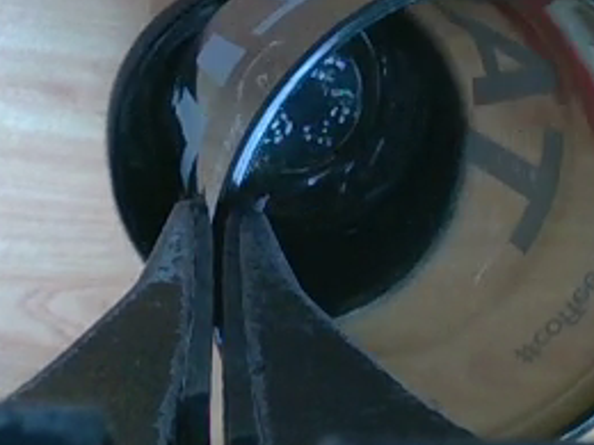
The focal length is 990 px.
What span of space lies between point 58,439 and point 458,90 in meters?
0.184

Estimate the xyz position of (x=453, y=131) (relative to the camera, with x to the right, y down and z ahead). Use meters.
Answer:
(0.033, -0.020, 0.211)

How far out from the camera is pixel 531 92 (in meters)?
0.193

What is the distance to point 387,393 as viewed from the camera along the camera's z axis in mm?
83

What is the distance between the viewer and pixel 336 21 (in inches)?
5.41

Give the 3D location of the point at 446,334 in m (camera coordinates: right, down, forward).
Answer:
(0.028, 0.021, 0.194)

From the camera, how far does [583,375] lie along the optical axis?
177mm

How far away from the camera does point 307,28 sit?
14.4 centimetres

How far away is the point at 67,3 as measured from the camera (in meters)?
0.340

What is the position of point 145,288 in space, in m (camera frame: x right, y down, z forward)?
(-0.016, 0.007, 0.107)

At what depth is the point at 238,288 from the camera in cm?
10.8

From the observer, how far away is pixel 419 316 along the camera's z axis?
199mm

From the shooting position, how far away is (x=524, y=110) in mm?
196
